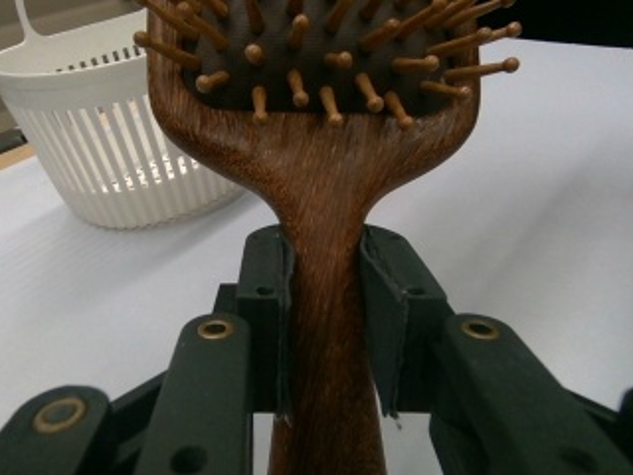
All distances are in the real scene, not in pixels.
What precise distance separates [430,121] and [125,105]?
173mm

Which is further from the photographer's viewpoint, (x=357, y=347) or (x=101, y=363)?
(x=101, y=363)

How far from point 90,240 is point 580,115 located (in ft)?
1.175

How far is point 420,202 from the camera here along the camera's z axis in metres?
0.264

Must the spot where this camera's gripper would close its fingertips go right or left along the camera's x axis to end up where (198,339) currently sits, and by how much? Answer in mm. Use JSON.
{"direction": "left", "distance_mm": 17}

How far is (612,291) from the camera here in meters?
0.201

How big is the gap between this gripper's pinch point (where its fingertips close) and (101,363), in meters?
0.130

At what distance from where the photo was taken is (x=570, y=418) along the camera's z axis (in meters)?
0.051

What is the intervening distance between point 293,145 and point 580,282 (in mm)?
180

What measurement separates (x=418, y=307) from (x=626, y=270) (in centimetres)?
19.4

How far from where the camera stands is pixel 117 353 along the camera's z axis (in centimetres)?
18.9

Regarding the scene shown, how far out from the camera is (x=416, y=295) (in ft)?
0.216

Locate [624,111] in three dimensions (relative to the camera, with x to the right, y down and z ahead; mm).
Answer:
(225, -92, 335)

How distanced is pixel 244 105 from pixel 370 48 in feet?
0.087

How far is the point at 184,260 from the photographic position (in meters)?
0.238

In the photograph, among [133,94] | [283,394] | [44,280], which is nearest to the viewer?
[283,394]

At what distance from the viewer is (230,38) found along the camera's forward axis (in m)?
0.082

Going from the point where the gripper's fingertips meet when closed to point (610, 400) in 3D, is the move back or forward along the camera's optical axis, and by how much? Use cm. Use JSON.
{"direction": "forward", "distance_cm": 4.6}

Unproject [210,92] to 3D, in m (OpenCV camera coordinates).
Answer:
(-0.021, -0.028, 0.082)

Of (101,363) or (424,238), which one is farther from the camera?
(424,238)

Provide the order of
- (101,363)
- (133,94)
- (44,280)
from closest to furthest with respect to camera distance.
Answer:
1. (101,363)
2. (133,94)
3. (44,280)

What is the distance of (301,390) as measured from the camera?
0.079 m

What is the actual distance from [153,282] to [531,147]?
0.261 metres

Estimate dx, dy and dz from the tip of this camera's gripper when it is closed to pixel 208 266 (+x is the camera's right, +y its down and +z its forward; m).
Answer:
(-0.059, 0.008, 0.119)

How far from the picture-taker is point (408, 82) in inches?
3.45

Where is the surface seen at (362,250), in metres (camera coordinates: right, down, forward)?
(0.009, 0.003, 0.086)
